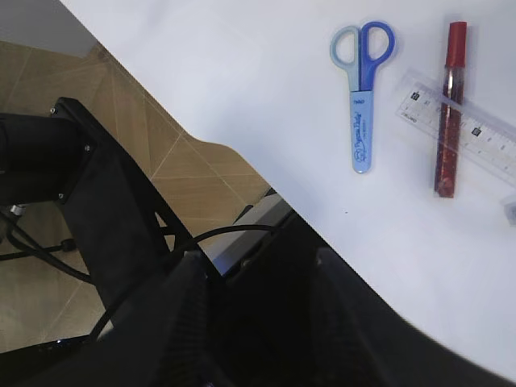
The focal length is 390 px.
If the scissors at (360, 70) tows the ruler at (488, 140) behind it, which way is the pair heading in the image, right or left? Left
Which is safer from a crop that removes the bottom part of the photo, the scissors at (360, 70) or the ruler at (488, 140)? The scissors
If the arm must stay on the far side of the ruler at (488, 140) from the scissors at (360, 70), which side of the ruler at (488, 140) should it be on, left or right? Right
